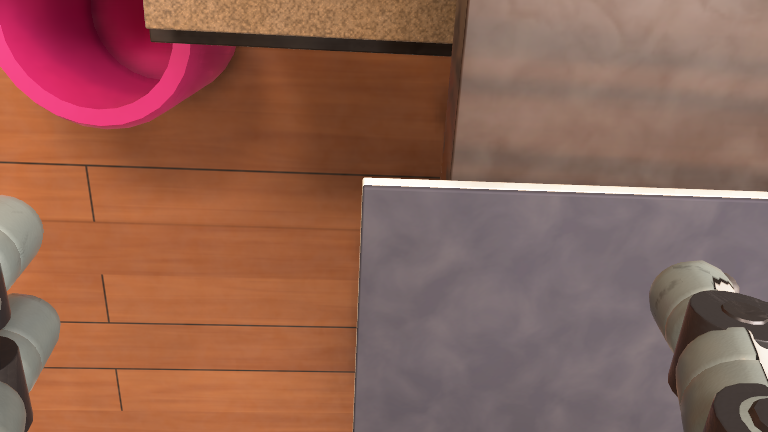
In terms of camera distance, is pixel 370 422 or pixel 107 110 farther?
pixel 107 110

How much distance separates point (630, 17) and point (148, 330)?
127.8 cm

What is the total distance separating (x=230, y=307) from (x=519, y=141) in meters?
1.06

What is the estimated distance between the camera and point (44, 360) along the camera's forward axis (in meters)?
0.12

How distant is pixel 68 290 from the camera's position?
1318 millimetres

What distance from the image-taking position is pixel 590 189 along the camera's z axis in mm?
452

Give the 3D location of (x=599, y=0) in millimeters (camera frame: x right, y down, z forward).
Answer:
(155, -155, 411)

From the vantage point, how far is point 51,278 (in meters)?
1.30

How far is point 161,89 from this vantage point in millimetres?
848

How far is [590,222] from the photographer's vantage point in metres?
0.45

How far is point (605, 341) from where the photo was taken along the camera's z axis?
490 mm

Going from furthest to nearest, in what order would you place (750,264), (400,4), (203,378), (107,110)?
1. (203,378)
2. (107,110)
3. (400,4)
4. (750,264)

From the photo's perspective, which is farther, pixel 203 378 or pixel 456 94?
pixel 203 378

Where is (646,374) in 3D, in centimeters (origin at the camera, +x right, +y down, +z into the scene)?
(23.2, 14.0, 50.5)

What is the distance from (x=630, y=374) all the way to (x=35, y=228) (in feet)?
1.65

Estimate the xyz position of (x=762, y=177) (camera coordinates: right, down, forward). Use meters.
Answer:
(0.311, -0.032, 0.468)

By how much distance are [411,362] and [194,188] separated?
88.9cm

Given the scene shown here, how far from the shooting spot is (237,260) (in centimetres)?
130.9

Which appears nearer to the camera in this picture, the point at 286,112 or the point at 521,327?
the point at 521,327

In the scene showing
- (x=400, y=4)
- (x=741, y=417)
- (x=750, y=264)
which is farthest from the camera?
(x=400, y=4)

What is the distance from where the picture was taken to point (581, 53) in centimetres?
42.4

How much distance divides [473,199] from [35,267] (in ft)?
4.00

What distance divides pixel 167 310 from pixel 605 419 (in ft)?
3.59
